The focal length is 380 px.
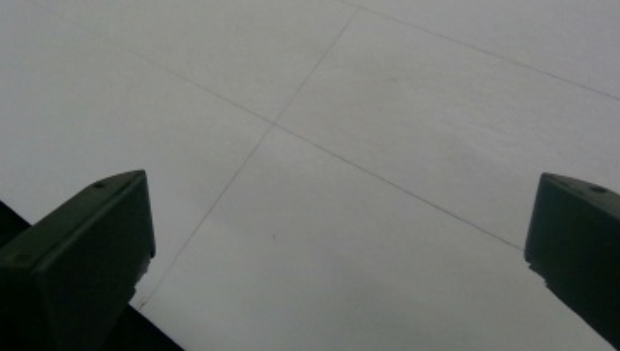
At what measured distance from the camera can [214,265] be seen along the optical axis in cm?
17.5

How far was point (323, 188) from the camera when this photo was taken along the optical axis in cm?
18.4

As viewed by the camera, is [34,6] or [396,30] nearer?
[396,30]

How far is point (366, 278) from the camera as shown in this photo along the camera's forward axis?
0.17m

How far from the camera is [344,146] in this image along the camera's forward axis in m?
0.19

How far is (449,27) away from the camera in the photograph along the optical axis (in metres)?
0.21

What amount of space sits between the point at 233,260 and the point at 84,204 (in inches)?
4.28

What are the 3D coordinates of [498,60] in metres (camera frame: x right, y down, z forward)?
(0.100, -0.061, 0.202)

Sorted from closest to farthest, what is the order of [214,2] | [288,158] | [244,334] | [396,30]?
[244,334] → [288,158] → [396,30] → [214,2]

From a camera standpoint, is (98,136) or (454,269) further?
(98,136)

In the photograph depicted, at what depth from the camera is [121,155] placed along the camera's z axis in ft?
0.67

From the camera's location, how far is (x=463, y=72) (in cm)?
20.1

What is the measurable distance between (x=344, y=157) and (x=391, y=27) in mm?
87

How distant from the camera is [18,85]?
230 mm

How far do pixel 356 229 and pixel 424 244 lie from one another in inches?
1.20

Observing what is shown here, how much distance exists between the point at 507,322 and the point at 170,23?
0.797 feet

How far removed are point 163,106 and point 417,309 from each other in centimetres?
16.7

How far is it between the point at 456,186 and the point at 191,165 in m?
0.13

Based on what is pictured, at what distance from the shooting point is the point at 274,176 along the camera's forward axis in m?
0.19

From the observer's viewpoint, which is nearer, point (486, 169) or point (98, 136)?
point (486, 169)

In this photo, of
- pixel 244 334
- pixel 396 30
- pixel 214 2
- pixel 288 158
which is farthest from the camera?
pixel 214 2

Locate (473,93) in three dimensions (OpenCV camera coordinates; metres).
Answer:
(0.084, -0.042, 0.196)

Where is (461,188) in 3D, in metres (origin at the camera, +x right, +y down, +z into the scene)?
(0.070, 0.006, 0.177)
